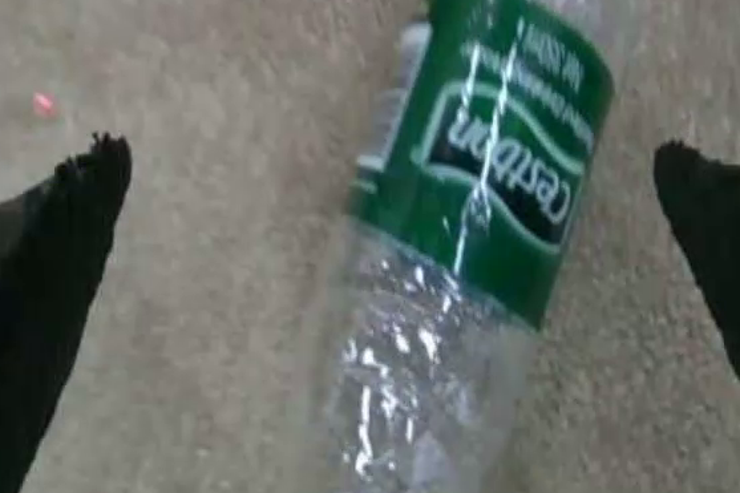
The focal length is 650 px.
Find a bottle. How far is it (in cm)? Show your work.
Position in the image: (428, 316)
Opposite edges: (349, 203), (557, 269)
Span in the image = sqrt((557 - 349)**2 + (269 - 203)**2) = 218 px
Actual span ~ 5.8 cm
Distance from the camera = focal length * actual span / span in the image = 650 * 5.8 / 218 = 17.3 cm
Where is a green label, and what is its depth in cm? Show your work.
Position in the image: (472, 173)
Opposite edges: (379, 112), (584, 178)
Span in the image = sqrt((584 - 379)**2 + (178 - 112)**2) = 215 px
Actual span ~ 5.8 cm
Distance from the camera = focal length * actual span / span in the image = 650 * 5.8 / 215 = 17.5 cm
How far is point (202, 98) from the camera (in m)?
0.247
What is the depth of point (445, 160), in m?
0.170
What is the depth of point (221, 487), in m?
0.219
